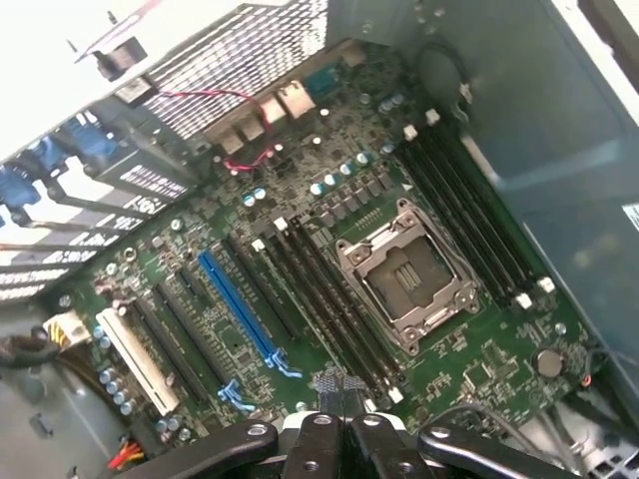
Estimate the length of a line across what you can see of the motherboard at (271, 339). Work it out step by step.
Real span ≈ 31.4 cm
Endpoints: (144, 420), (496, 196)
Span in the image = √((496 − 144)² + (420 − 196)²) = 417 px
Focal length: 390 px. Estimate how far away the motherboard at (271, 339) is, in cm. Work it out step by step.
Distance from the camera = focal length × real span / span in the image = 390 × 31.4 / 417 = 29.4 cm
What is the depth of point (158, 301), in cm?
29.3
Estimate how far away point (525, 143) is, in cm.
24.1
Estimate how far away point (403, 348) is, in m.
0.29
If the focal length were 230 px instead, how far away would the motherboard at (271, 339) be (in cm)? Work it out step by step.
Distance from the camera = focal length × real span / span in the image = 230 × 31.4 / 417 = 17.3 cm
